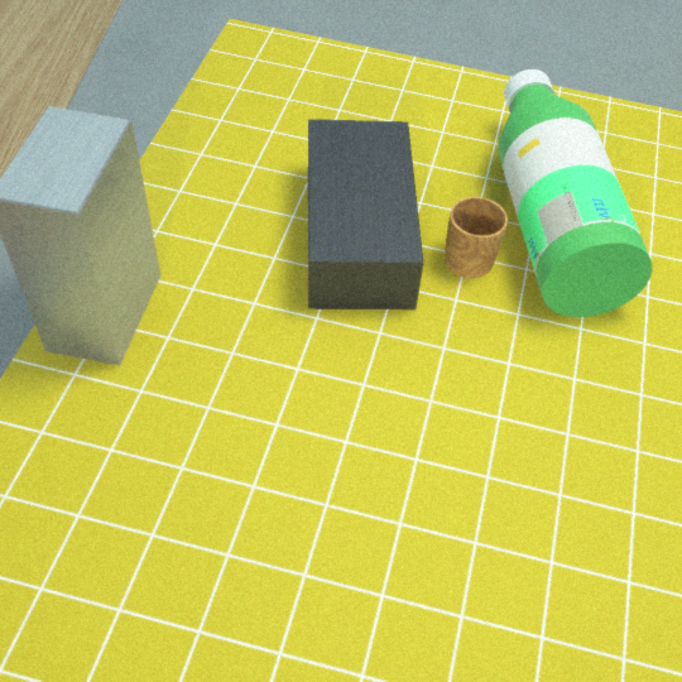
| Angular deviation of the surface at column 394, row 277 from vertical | 0° |
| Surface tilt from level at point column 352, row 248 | 0° |
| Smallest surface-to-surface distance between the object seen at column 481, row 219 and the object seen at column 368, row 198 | 1.8 cm |
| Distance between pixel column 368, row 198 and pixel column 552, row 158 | 10.5 cm |
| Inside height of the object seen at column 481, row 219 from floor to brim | 2.9 cm |
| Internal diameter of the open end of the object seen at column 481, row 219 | 2.9 cm |
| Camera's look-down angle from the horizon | 52° |
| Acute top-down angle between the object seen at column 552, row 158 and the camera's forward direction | 8° |
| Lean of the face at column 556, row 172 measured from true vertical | 61° |
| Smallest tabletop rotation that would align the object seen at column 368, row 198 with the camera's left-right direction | 89° |
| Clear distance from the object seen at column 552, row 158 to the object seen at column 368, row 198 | 5.6 cm |
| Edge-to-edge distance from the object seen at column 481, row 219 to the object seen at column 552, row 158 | 1.1 cm |
